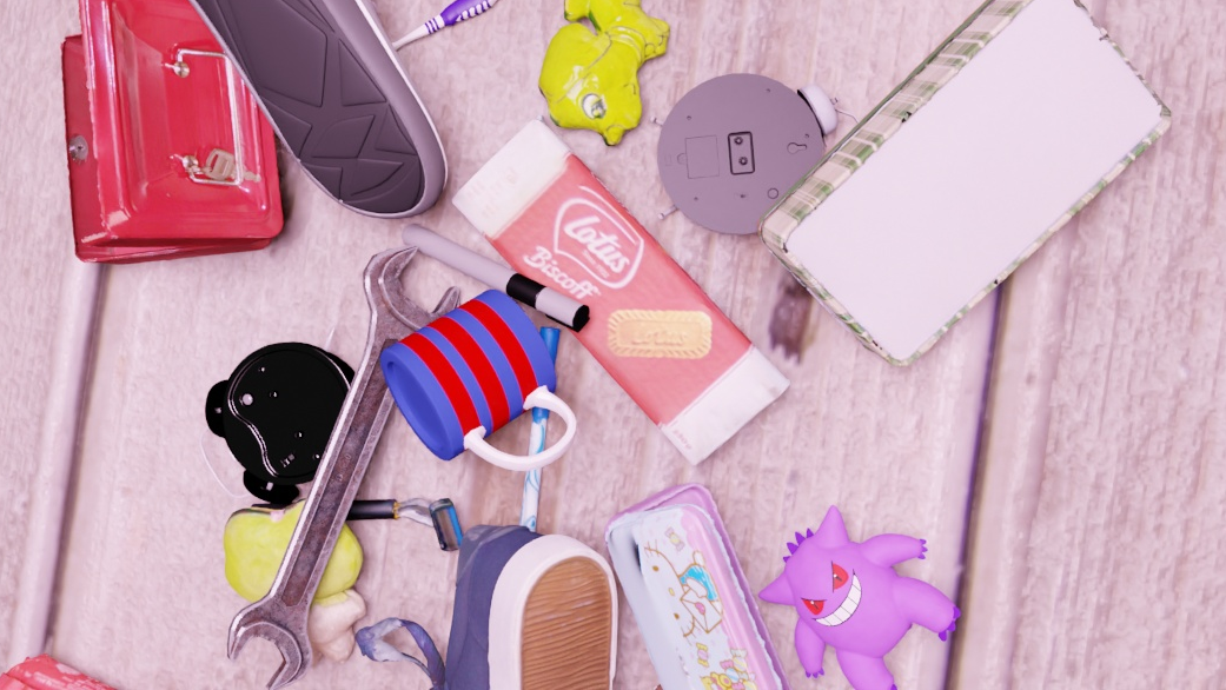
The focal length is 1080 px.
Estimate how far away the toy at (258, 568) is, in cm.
67.9
